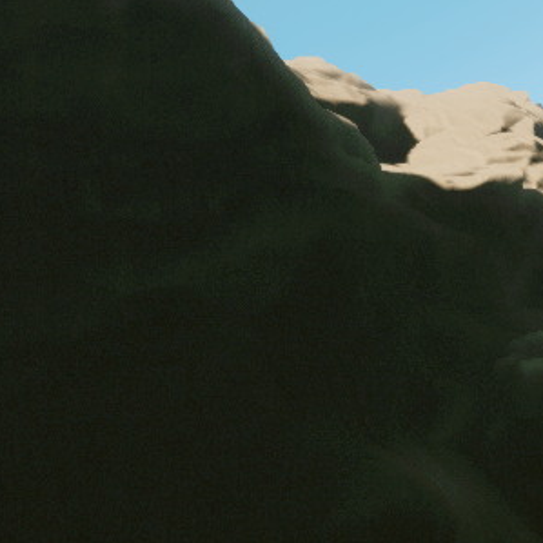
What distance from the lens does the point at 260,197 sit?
2449 centimetres

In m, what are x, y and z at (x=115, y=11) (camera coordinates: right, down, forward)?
(-7.02, -11.70, 25.23)

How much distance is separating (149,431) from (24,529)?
153 inches

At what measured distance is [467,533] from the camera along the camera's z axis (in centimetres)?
2038

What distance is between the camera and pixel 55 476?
1681 centimetres

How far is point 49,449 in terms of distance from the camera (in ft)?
56.6

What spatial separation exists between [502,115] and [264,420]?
4763cm

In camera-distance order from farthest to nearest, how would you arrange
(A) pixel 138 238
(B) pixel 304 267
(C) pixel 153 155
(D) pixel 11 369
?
1. (B) pixel 304 267
2. (C) pixel 153 155
3. (A) pixel 138 238
4. (D) pixel 11 369

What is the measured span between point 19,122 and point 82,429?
34.7ft

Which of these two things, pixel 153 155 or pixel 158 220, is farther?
pixel 153 155

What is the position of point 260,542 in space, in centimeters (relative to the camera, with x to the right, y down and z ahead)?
(-15, 711, 1786)

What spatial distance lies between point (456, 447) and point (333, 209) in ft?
39.1

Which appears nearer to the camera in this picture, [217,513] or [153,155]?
[217,513]

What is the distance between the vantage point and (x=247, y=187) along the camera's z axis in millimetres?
24096

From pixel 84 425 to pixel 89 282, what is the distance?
4625 millimetres

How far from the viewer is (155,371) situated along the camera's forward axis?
781 inches

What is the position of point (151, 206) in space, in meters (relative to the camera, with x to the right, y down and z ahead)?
(-4.35, -2.58, 22.06)

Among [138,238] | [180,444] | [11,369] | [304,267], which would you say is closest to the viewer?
[11,369]

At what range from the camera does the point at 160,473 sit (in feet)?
60.2

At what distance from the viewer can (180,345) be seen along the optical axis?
2116 cm

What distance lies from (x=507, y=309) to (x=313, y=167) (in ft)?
50.5

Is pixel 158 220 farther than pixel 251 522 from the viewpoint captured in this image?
Yes

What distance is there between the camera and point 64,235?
19746 mm
